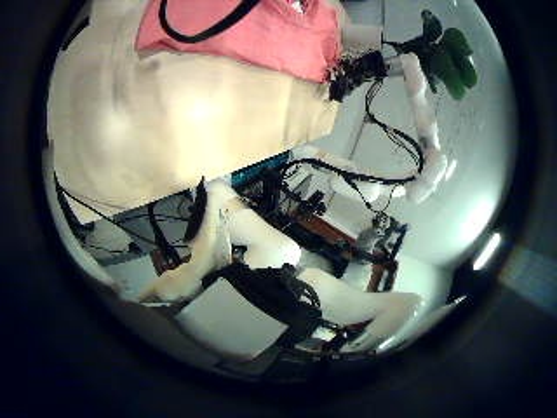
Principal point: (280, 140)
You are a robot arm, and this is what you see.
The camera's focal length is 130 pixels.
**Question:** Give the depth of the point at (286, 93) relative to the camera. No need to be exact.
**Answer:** About 41 cm.

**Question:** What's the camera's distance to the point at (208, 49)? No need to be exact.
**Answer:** About 18 cm.

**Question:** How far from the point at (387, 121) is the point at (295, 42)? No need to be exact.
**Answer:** About 112 cm.

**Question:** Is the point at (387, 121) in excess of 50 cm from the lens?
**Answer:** Yes.

